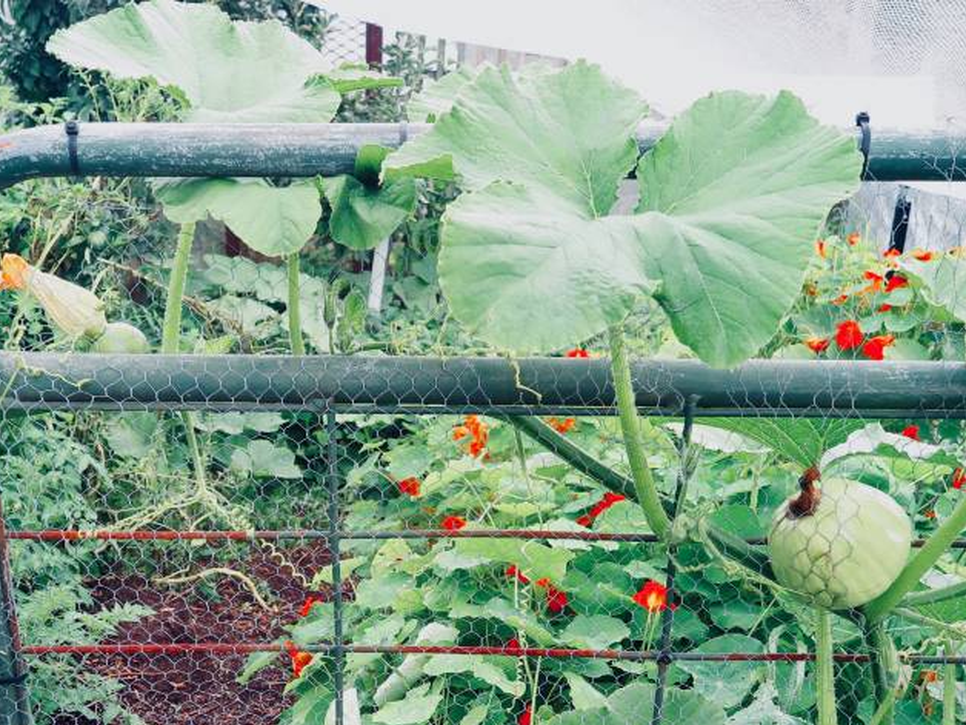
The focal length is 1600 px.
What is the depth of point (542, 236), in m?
0.97
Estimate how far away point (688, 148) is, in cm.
105.3
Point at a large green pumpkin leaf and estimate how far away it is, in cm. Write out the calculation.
Pixel: (659, 248)
Edge pixels: (385, 170), (851, 193)
Size in the image = √((851 − 385)² + (193 − 170)²) = 467 px
True size ≈ 29.4 cm
Depth = focal length × true size ÷ size in the image = 1600 × 29.4 ÷ 467 = 100.7 cm
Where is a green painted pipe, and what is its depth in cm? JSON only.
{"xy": [477, 387], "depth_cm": 112.7}
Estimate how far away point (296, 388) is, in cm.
114.0
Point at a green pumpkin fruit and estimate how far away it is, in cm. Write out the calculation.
Pixel: (837, 542)
Edge pixels: (769, 545), (909, 537)
Size in the image = √((909 − 769)² + (545 − 537)²) = 140 px
True size ≈ 9.9 cm
Depth = focal length × true size ÷ size in the image = 1600 × 9.9 ÷ 140 = 113.1 cm
